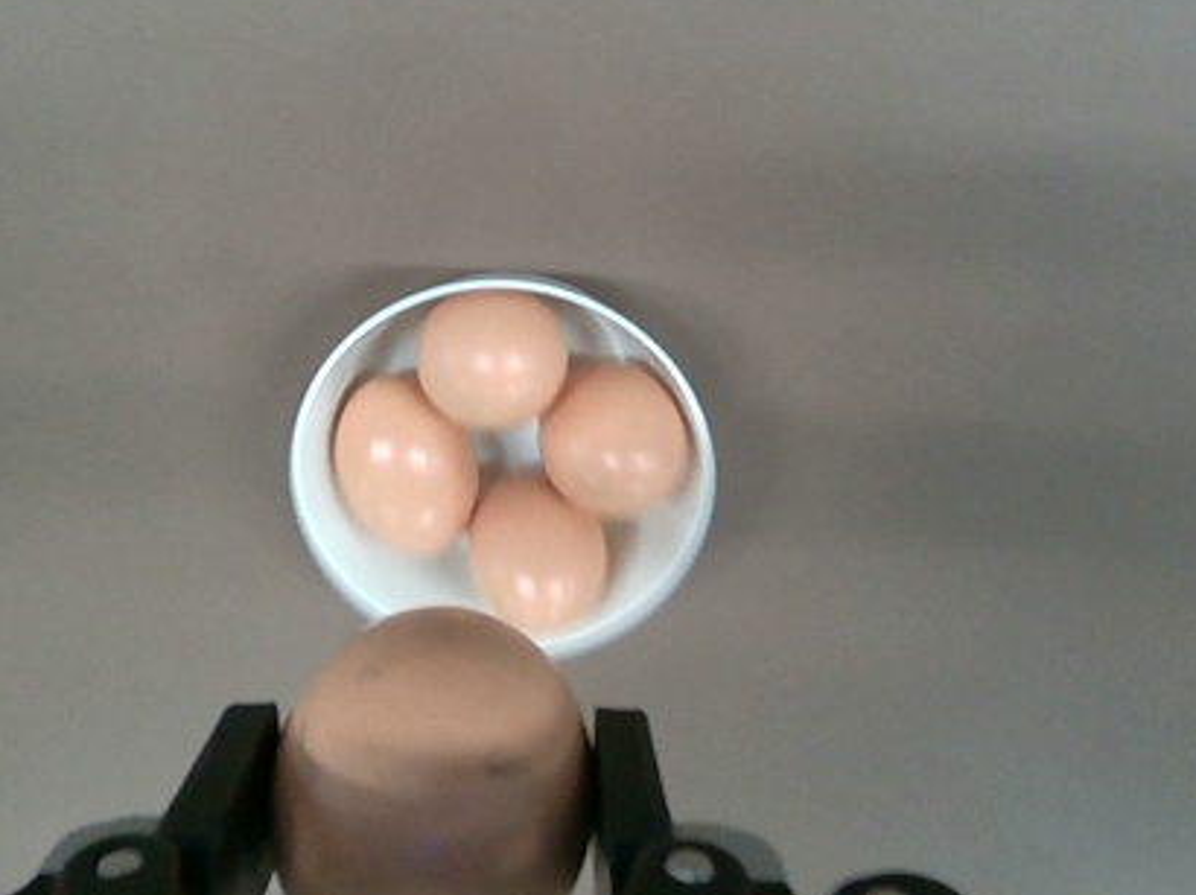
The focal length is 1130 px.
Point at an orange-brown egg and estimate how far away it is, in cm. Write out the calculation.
Pixel: (406, 470)
Edge pixels: (345, 408), (459, 529)
Span in the image = √((459 - 345)² + (529 - 408)²) = 166 px
Actual span ≈ 4.9 cm
Depth = focal length · actual span / span in the image = 1130 · 4.9 / 166 = 33.4 cm
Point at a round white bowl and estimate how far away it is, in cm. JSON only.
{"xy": [380, 581], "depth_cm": 34.5}
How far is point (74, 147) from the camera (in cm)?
33.7
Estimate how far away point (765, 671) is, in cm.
39.6
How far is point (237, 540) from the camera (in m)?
0.384
